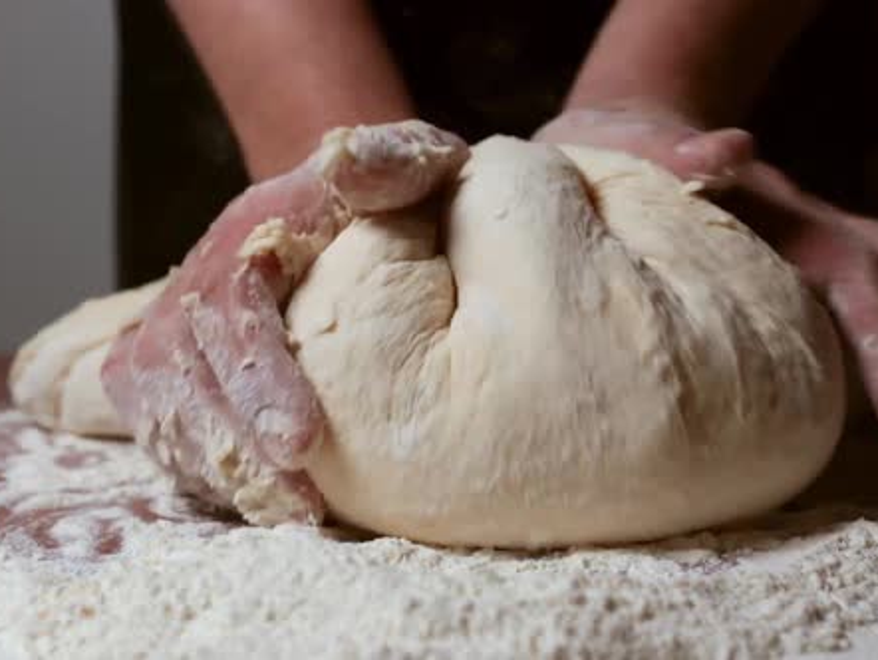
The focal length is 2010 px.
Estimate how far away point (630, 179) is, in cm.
89.7
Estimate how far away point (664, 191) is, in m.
0.894
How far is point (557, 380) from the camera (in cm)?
80.7
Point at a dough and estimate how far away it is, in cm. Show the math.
Position in the image: (563, 358)
Endpoints: (300, 352), (837, 364)
Span in the image = √((837 - 300)² + (364 - 352)²) = 537 px
True span ≈ 22.0 cm
Distance from the camera = focal length · true span / span in the image = 2010 · 22.0 / 537 = 82.3 cm
